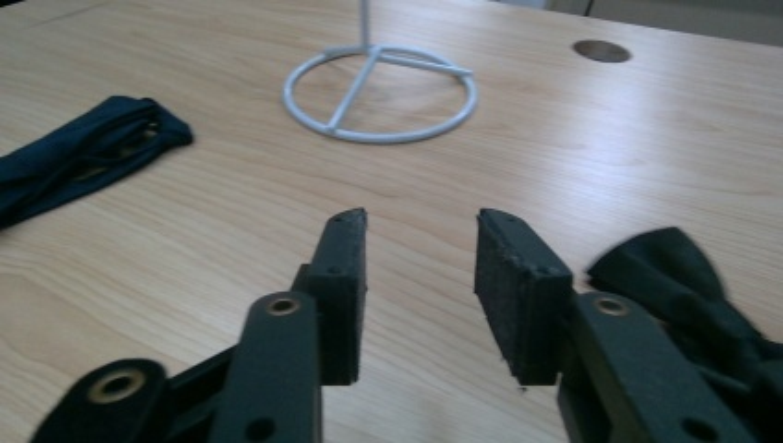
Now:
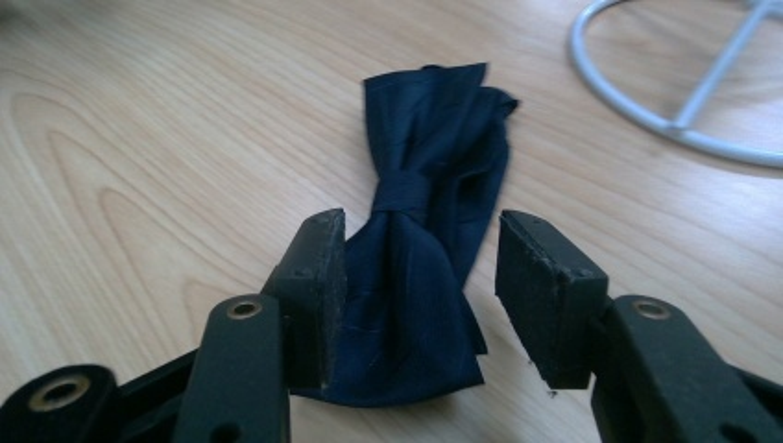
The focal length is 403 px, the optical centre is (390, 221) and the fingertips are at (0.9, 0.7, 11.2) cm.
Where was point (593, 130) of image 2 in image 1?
[286, 138]
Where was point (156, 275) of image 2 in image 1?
out of view
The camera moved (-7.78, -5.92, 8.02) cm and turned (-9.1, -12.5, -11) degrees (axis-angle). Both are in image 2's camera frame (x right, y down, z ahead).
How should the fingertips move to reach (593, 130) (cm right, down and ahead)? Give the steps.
Match in image 1: (286, 138)
Lens distortion: small
Corrected for the turn = (286, 138) rotated by (9.1, 12.5, 11) degrees = (397, 61)
Parallax in x = 397 - 593 = -196 px
Pixels from centre = 397 - 390 = 7 px
Depth = (focal length * move right - pixels from centre * move ahead) / parallax = (403 * (-7.78) - 7 * 8.02) / (-196) = (-3135.34 - 56.14) / (-196) = -3191.48 / (-196) = 16.3 cm
Right of the camera = (x - centre x) * depth / focal length = (593 - 390) * 16.3 / 403 = 8.2 cm
Down from the camera = (y - centre y) * depth / focal length = (130 - 221) * 16.3 / 403 = -3.7 cm
From the fingertips = (right, down, depth) - fingertips = (8.2, -3.7, 16.3) - (0.9, 0.7, 11.2) = (7.3, -4.4, 5.1) cm
Is that point where the fingertips would close? no
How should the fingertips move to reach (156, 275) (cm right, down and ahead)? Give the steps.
Match in image 1: out of view, so can't triangulate
Depth ~ 12.8 cm
Right of the camera = (x - centre x) * depth / focal length = (156 - 390) * 12.8 / 403 = -7.4 cm
Down from the camera = (y - centre y) * depth / focal length = (275 - 221) * 12.8 / 403 = 1.7 cm
From the fingertips = (right, down, depth) - fingertips = (-7.4, 1.7, 12.8) - (0.9, 0.7, 11.2) = (-8.3, 1.0, 1.6) cm
Is that point where the fingertips would close? no
